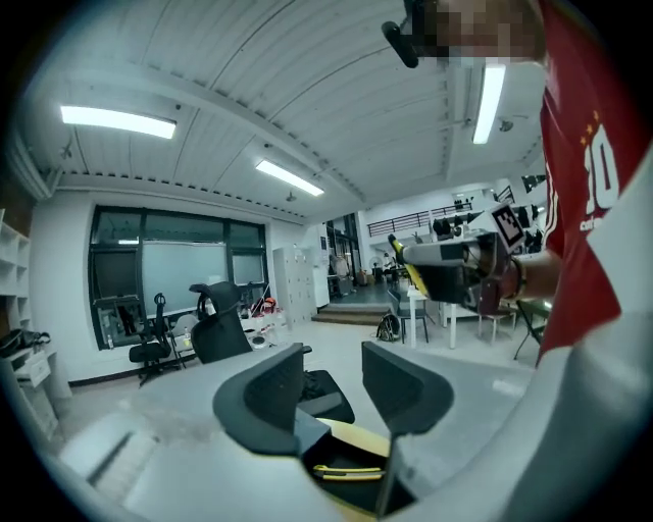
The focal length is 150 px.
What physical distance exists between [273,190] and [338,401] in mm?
3221

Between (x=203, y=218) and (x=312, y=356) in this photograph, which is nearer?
(x=312, y=356)

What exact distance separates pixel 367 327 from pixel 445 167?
3479 millimetres

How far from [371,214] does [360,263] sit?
1947 mm

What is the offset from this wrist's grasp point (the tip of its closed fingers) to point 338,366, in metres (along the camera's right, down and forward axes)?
(0.083, 1.315, 1.762)

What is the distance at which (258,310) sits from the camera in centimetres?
316.7

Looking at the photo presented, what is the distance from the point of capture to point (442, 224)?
214.9 centimetres

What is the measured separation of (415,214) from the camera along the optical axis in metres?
4.882

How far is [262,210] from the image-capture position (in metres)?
3.269

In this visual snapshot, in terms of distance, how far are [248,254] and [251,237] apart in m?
0.457

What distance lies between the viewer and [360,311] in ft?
11.942

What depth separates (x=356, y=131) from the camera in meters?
1.555

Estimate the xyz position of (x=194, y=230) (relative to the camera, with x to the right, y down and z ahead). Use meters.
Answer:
(-2.654, -0.685, 2.357)

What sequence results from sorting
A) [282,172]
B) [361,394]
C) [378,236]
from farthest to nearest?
[378,236] → [282,172] → [361,394]

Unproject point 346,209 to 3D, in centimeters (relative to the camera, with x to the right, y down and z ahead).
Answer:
(38.0, -144.5, 376.2)

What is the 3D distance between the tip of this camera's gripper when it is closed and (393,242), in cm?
14.8

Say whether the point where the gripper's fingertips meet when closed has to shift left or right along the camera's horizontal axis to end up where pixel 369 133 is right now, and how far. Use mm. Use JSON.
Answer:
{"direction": "right", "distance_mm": 489}

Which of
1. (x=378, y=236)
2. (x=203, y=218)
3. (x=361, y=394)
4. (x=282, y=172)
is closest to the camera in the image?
(x=361, y=394)

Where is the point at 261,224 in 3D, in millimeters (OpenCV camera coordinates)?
(-1798, -1069, 3689)

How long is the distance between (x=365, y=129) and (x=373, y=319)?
334.4 centimetres

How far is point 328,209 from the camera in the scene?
4.002 meters

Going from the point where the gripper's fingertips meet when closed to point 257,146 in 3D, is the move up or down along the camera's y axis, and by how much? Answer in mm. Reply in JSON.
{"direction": "up", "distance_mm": 1610}

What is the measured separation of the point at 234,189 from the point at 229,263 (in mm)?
1498

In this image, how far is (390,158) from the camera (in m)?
2.122

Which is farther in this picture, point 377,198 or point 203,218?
point 377,198

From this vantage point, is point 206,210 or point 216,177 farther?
point 206,210

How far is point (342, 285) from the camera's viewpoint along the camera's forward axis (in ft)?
16.734
